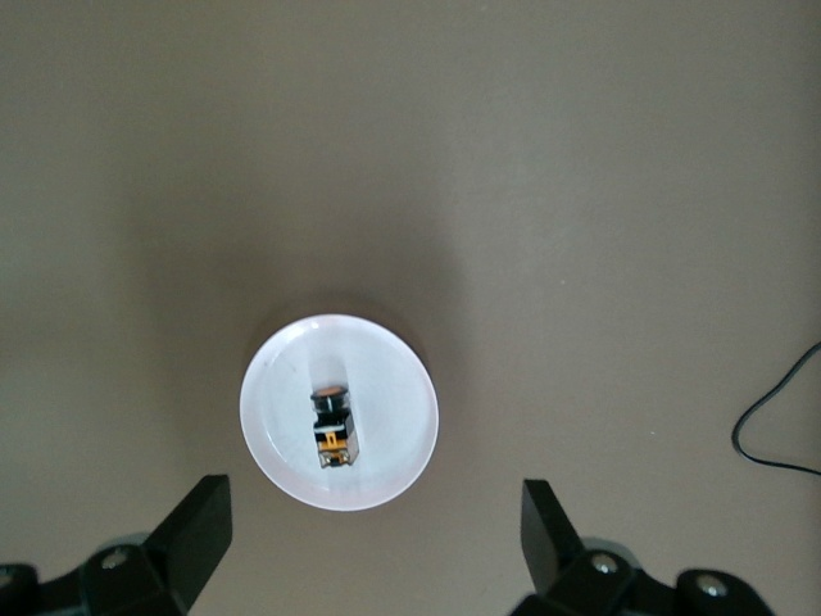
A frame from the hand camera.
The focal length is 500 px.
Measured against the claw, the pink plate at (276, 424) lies left.
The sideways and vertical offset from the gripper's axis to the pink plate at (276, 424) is 11.8 centimeters to the left and 8.5 centimeters down.
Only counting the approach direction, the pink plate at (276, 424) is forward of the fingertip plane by 30.5 centimeters.
